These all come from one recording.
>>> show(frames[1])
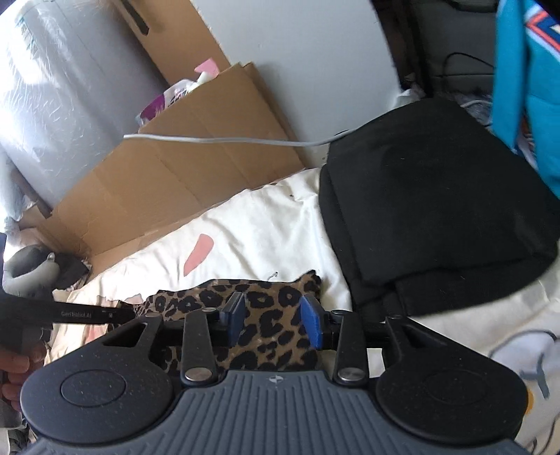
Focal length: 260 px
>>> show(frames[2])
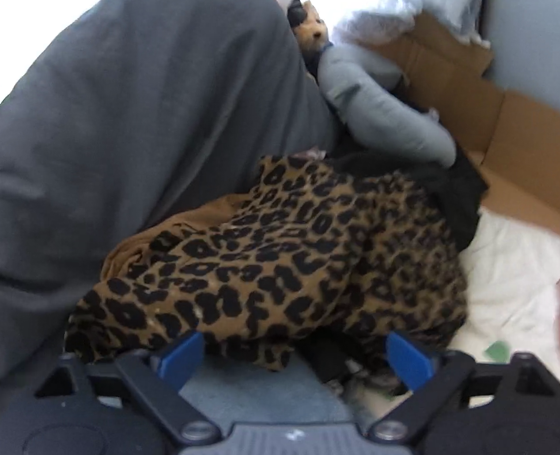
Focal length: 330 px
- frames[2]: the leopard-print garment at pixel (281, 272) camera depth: 23cm.
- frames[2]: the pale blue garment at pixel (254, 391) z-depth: 22cm.
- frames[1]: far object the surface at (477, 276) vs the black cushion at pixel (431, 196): The black cushion at pixel (431, 196).
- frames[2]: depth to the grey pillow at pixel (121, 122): 28cm.
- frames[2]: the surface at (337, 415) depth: 22cm.
